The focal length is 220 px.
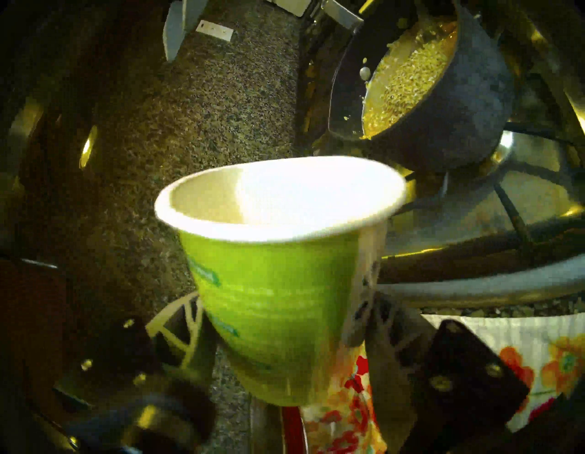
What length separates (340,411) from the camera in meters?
0.243

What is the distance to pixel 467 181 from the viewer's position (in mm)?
187

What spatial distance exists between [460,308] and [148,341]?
0.237 meters

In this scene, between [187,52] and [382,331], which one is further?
[187,52]

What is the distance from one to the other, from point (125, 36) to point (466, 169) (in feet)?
2.759

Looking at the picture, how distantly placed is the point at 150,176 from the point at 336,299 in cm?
51.0

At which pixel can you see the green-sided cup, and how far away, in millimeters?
(278, 286), 57 millimeters

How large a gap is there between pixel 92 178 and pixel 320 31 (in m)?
0.667

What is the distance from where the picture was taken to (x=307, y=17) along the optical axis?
67.4 cm

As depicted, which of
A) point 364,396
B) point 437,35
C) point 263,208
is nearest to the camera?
point 263,208

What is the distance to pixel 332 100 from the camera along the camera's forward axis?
0.733ft

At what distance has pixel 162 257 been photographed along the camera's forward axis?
42.6 centimetres

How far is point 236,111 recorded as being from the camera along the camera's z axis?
1.860 ft

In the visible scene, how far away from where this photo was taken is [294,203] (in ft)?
0.414

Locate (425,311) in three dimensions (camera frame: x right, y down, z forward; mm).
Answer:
(137, 85, 214)

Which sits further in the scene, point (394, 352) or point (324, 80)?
point (324, 80)

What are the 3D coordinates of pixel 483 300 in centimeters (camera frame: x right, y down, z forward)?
(16.4, 6.2, 16.5)

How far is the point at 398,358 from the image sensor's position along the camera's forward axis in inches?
2.63
